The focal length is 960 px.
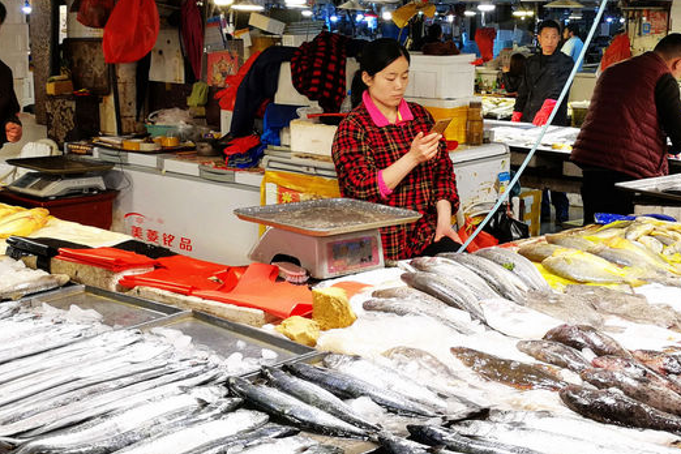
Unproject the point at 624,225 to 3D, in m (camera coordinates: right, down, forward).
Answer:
(1.52, -0.01, 5.06)

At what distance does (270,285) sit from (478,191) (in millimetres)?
4678

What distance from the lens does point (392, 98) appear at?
5.20m

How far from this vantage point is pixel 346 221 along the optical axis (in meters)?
4.24

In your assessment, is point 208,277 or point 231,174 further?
point 231,174

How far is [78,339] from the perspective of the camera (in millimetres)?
2959

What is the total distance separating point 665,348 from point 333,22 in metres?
28.4

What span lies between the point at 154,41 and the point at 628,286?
20.4 ft

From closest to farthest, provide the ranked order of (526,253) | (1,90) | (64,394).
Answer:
(64,394) < (526,253) < (1,90)

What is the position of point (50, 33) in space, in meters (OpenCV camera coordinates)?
(-3.16, -2.11, 10.57)

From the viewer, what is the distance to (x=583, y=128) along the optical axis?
7.62m

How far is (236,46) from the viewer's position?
13037 mm

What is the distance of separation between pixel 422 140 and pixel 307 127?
9.16 ft

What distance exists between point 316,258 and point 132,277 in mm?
764

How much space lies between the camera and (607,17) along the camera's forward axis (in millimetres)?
26609

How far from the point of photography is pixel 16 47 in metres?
11.4

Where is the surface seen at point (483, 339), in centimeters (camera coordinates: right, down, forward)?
(48, 38, 318)

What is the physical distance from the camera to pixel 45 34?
10.7m

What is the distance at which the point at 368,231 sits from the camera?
14.3 feet

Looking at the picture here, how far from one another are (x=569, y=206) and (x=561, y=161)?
4174mm

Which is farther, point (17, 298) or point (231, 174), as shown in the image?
point (231, 174)

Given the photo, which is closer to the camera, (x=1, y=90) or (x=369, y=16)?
(x=1, y=90)

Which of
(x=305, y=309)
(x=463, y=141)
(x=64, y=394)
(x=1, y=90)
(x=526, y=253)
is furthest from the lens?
(x=463, y=141)
